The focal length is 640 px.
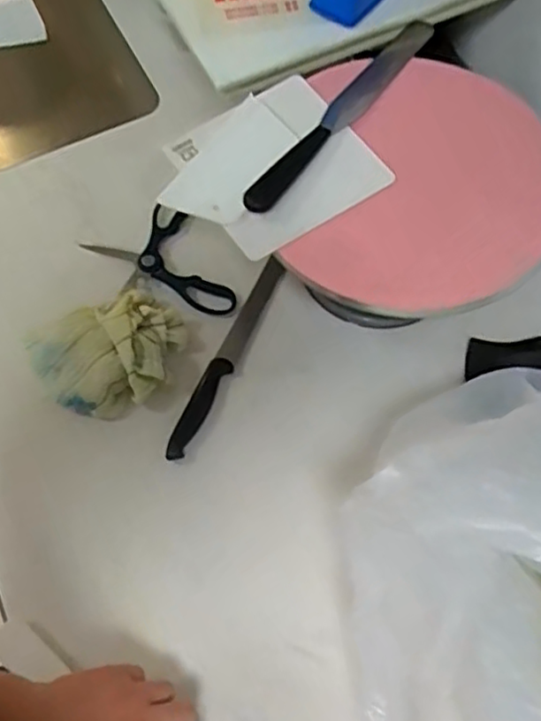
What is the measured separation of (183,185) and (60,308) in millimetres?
192

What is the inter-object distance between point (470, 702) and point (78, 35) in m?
0.921

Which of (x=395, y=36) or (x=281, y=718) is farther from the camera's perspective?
(x=395, y=36)

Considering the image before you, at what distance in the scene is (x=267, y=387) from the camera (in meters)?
0.680

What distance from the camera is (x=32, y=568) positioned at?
565mm

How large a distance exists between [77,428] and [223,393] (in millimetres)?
155

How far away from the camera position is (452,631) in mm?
494

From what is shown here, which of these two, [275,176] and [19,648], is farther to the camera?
[275,176]

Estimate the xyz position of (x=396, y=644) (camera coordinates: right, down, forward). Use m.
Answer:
(0.098, 0.224, 0.493)

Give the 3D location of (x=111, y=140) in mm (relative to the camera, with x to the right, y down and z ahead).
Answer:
(-201, -272, 820)

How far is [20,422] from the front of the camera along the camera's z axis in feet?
2.026

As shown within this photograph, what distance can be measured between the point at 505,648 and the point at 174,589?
1.005ft

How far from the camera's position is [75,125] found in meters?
0.811

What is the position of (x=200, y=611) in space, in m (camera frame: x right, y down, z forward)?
(-0.073, 0.261, 0.634)

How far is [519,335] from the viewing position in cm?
71.4

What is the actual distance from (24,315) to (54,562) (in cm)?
26.2

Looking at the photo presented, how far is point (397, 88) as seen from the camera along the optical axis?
68.2 cm

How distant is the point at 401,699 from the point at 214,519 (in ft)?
0.778

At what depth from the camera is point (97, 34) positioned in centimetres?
91.3

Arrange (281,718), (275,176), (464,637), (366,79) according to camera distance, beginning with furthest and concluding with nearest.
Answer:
(366,79) > (275,176) > (281,718) > (464,637)

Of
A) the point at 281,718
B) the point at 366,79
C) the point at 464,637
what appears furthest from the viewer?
the point at 366,79

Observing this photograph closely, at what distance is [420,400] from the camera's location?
625mm

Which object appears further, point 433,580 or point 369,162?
point 369,162
